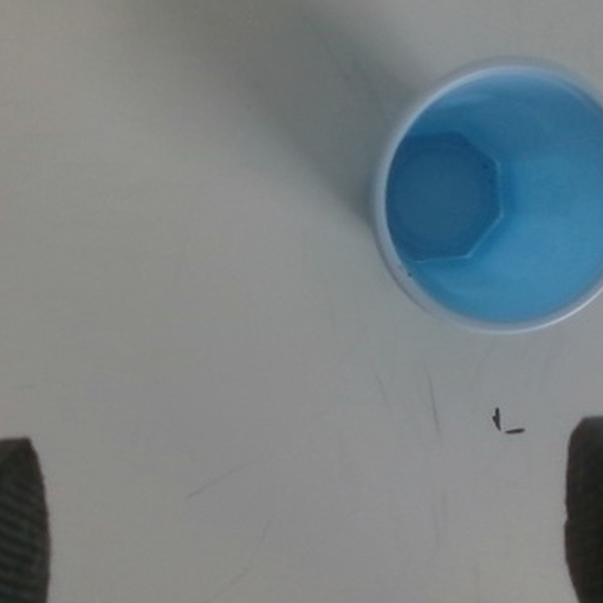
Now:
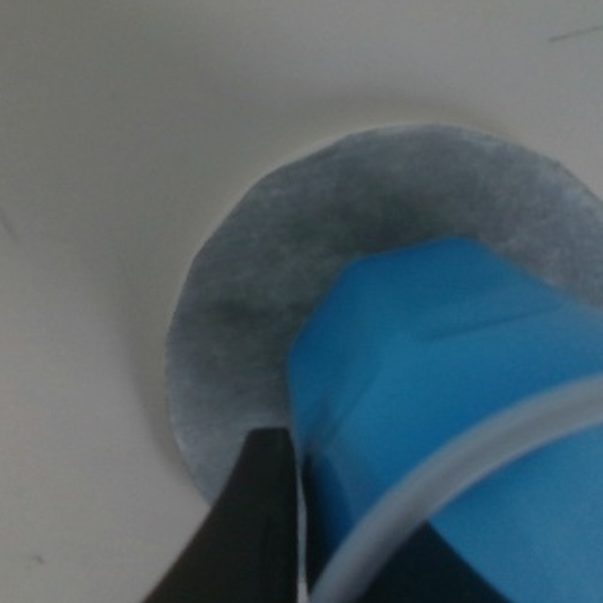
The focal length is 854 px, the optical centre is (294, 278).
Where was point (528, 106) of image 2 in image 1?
out of view
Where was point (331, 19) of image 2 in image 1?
out of view
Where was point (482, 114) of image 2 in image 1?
out of view
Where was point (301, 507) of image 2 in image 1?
on the gripper
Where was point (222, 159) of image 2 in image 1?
out of view
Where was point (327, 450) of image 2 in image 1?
on the gripper
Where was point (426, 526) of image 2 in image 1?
on the gripper
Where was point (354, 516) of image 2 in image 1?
on the gripper
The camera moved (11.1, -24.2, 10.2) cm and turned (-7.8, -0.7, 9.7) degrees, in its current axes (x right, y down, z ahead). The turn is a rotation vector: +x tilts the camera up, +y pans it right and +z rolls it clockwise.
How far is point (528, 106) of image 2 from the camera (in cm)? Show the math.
Match in image 1: out of view, so can't triangulate
Depth by eye ≈ 15.9 cm
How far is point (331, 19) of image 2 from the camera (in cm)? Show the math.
Match in image 1: out of view, so can't triangulate
Depth by eye ≈ 15.2 cm
